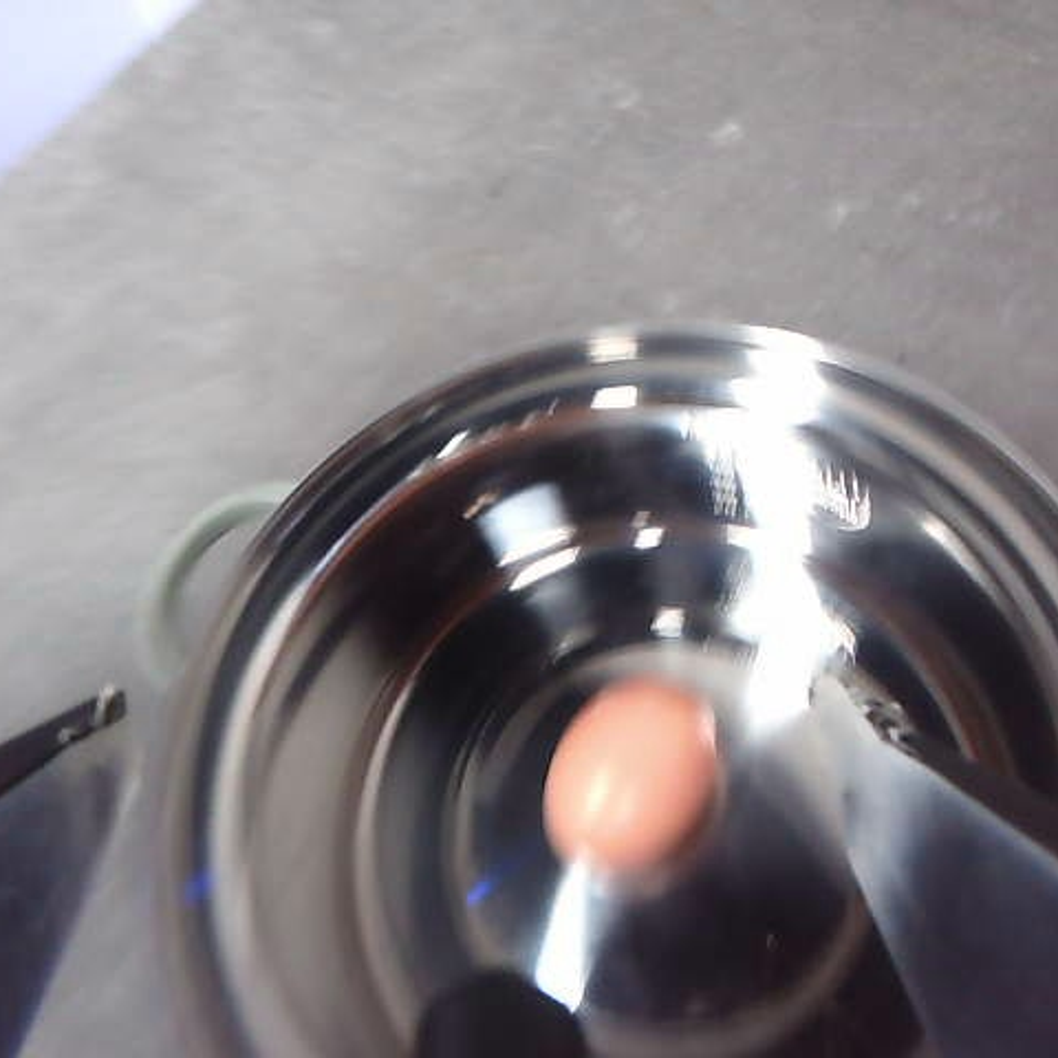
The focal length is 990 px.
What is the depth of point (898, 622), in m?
0.28
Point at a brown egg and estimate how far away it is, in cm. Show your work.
Position in the image: (631, 781)
Edge pixels: (601, 869), (664, 681)
Apparent size = √((664 - 601)² + (869 - 681)²) = 198 px
True size ≈ 5.5 cm
Depth = focal length × true size / apparent size = 990 × 5.5 / 198 = 27.5 cm
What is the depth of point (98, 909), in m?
0.39
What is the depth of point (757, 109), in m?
0.50
